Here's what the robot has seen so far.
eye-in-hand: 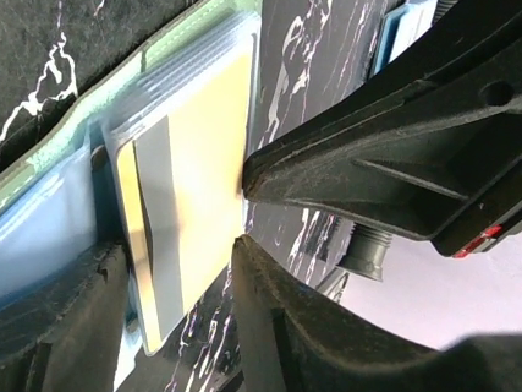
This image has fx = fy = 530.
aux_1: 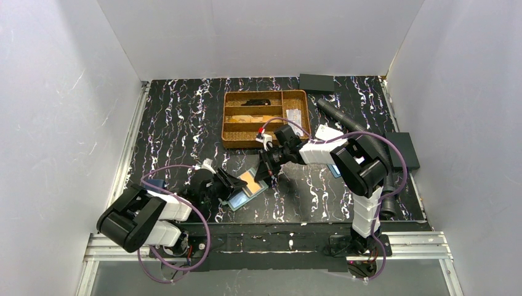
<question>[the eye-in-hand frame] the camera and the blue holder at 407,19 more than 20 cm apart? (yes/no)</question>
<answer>Yes</answer>
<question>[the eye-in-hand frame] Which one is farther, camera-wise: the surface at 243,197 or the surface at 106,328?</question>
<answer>surface at 243,197</answer>
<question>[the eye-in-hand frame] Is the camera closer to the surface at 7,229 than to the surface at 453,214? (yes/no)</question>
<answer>Yes</answer>
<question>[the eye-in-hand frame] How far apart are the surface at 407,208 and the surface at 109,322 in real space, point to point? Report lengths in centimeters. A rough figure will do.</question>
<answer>13</answer>
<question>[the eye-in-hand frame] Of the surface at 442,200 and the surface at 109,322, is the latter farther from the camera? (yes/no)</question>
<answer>No</answer>
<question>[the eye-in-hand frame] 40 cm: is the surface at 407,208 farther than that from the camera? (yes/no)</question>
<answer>No</answer>
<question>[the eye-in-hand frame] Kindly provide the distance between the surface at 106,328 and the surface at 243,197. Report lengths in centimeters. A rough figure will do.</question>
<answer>8</answer>
